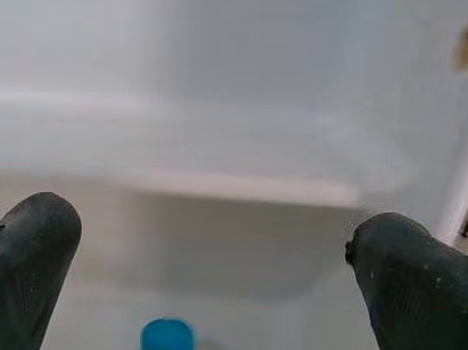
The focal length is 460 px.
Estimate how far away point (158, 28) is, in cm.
19.3
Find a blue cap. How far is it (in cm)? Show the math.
Pixel: (167, 339)
Endpoints: (141, 345), (193, 345)
Size in pixels = 193 - 141 = 52 px
Actual size: about 2.6 cm
Distance = focal length * actual size / size in pixels = 460 * 2.6 / 52 = 23.0 cm
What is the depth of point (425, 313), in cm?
7.5
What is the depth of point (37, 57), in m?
0.202
